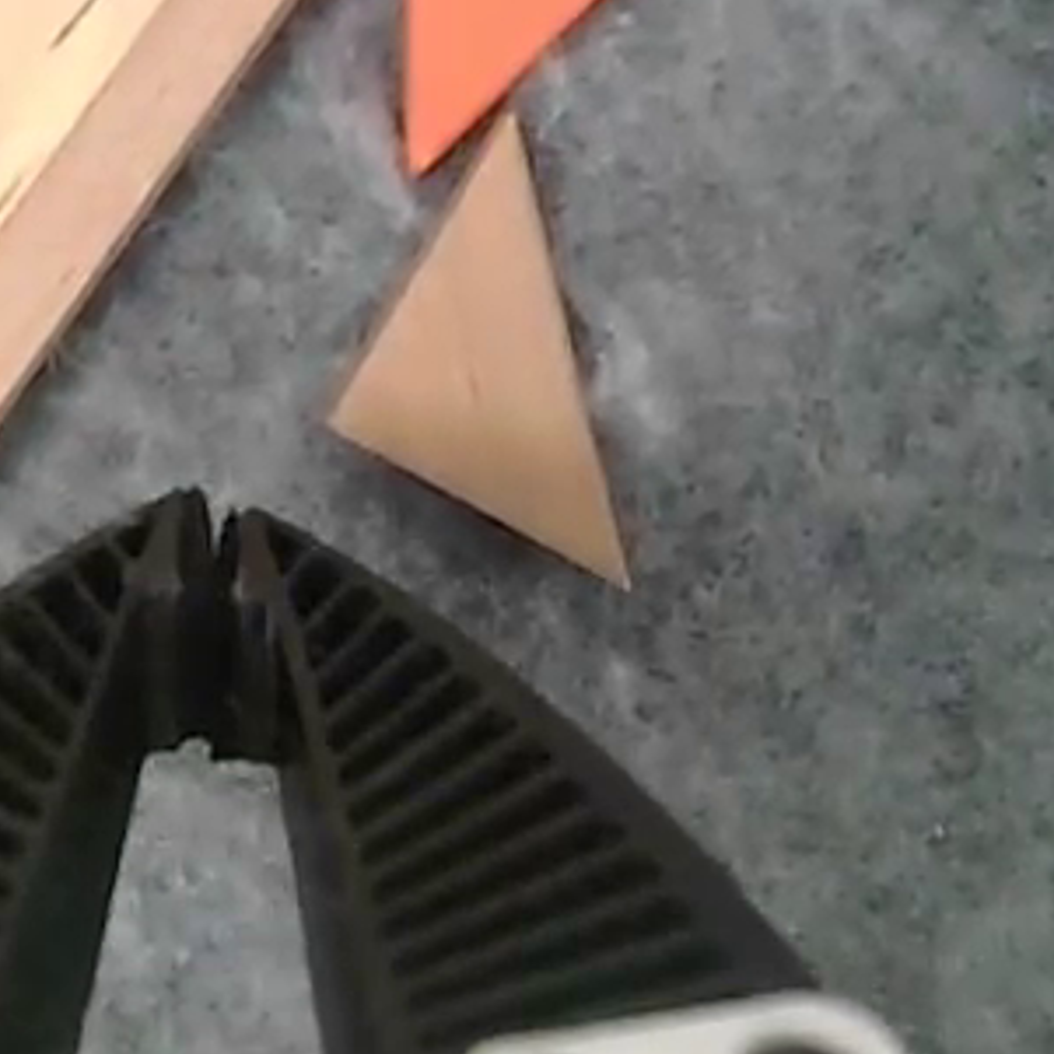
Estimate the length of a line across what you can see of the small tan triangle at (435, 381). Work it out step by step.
Real span: about 2.4 cm
Opposite edges: (333, 406), (571, 348)
Span in pixels = sqrt((571 - 333)^2 + (406 - 348)^2) = 245 px
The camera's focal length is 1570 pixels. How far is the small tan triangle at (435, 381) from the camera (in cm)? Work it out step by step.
Depth = focal length * real span / span in pixels = 1570 * 2.4 / 245 = 15.4 cm
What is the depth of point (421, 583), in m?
0.159
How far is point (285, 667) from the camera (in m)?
0.111
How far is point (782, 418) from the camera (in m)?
0.164
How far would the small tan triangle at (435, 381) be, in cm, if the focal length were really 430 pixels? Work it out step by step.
Depth = focal length * real span / span in pixels = 430 * 2.4 / 245 = 4.2 cm
